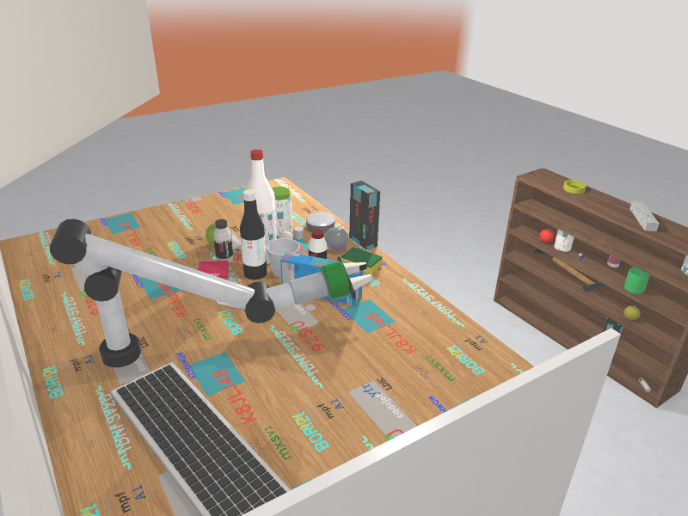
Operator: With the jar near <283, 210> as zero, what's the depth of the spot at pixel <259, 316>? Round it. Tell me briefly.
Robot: -0.4 meters.
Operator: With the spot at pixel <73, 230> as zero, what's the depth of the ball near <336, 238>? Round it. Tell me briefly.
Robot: 0.5 meters.
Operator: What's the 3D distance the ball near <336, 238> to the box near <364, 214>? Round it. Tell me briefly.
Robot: roughly 0.1 meters
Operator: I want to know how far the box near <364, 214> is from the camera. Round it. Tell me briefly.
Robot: It's about 1.6 meters away.
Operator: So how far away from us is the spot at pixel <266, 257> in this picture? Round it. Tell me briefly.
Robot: Around 1.5 meters.
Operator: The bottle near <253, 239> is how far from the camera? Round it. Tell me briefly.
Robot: Roughly 1.4 meters.
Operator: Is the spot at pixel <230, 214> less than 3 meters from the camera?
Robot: yes
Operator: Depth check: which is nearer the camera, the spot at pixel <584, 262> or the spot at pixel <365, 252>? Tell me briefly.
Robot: That's the spot at pixel <365, 252>.
